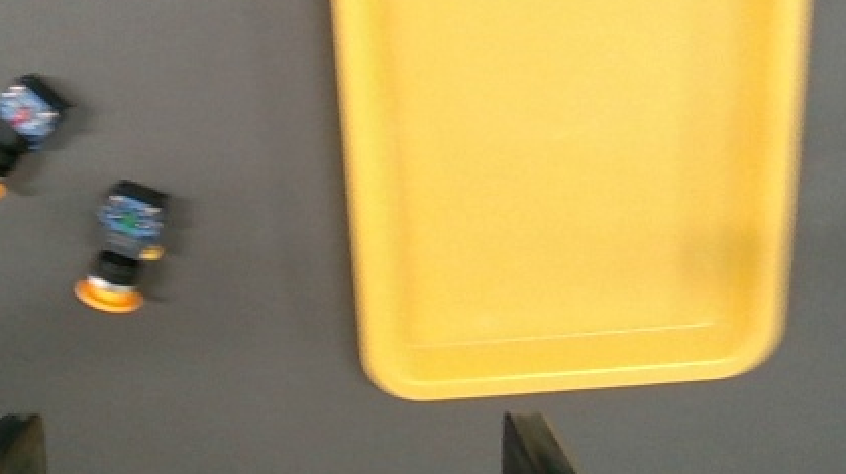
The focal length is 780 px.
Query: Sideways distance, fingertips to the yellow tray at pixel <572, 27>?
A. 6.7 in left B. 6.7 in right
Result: B
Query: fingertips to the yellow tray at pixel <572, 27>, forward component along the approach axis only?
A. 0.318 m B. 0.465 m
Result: A
